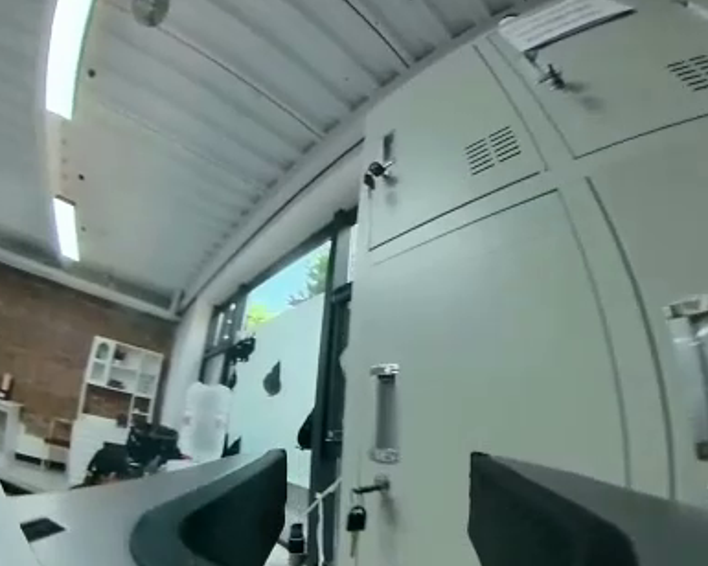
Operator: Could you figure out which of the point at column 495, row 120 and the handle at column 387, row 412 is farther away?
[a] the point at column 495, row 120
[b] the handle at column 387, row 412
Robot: [a]
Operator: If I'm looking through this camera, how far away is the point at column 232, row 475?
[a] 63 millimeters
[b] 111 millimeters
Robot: [a]
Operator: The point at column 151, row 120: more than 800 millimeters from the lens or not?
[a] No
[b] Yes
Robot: [b]
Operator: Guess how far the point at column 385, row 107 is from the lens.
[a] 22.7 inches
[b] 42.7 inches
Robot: [a]
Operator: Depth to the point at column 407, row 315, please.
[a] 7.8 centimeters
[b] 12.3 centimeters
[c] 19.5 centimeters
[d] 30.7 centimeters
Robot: [d]
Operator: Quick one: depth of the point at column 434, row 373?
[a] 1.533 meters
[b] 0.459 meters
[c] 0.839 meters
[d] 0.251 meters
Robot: [d]
